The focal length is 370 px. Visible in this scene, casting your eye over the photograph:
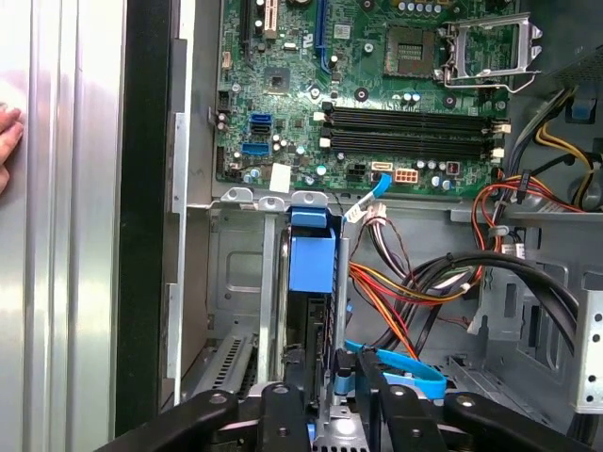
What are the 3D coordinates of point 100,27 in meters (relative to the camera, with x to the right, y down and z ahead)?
(-0.175, -0.177, 0.321)

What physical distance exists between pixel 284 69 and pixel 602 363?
285 mm

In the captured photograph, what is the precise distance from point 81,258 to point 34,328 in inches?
3.07

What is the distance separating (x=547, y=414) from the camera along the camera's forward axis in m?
0.243

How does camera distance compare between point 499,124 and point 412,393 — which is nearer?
point 412,393

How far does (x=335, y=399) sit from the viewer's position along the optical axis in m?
0.197

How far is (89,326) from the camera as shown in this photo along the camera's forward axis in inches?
13.18

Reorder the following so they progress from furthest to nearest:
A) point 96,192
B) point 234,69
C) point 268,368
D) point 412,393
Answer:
point 96,192, point 234,69, point 268,368, point 412,393

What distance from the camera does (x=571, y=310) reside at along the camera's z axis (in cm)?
21.3

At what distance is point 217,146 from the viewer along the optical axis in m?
0.309

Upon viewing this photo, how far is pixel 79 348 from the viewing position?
13.21 inches

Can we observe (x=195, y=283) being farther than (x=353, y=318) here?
No

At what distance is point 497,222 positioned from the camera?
299 mm

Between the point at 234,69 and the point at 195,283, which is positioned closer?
the point at 195,283

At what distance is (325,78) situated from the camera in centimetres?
30.9

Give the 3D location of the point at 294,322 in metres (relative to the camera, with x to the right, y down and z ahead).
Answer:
(-0.003, 0.045, 0.183)

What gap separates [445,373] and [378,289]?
0.368ft

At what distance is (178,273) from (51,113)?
0.852ft

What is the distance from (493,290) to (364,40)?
0.225 meters

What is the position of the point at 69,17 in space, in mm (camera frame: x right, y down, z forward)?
(-202, -186, 321)

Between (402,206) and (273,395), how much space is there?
248mm

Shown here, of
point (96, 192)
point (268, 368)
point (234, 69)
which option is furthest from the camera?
point (96, 192)

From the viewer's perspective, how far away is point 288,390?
110 mm
